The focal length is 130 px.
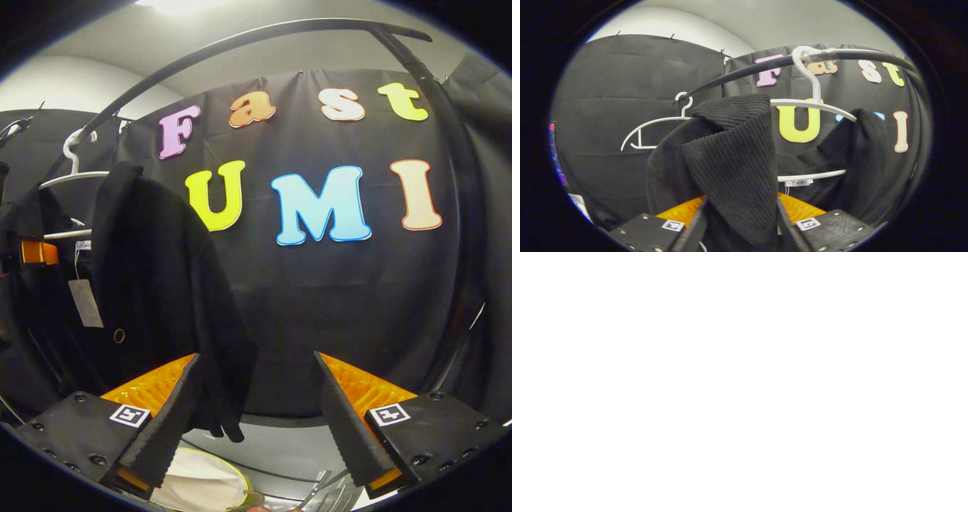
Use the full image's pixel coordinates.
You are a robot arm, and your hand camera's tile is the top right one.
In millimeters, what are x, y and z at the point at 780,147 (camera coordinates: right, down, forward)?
(250, 163, 842)

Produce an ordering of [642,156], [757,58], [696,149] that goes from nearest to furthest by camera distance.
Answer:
[696,149] < [642,156] < [757,58]

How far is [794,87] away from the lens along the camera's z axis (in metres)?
0.939

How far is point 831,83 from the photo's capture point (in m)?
0.702

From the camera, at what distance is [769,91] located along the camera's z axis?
3.543 ft

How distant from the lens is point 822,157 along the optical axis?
7.42 inches

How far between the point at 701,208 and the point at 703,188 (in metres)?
0.027

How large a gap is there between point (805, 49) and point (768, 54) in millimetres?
1280

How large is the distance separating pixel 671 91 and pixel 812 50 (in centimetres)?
103.9

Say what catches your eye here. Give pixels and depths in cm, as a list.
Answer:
- black garment (739, 173): 8.3 cm

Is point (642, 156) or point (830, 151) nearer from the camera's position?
point (830, 151)

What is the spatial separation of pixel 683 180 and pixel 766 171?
0.089 meters

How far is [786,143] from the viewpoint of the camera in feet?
2.709

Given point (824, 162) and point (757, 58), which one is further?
point (757, 58)

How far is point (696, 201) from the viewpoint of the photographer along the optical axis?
0.098 metres

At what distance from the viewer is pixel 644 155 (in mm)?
634

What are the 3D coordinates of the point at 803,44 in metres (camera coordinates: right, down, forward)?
(0.584, -0.907, 0.906)

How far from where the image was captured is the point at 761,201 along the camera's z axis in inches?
3.15
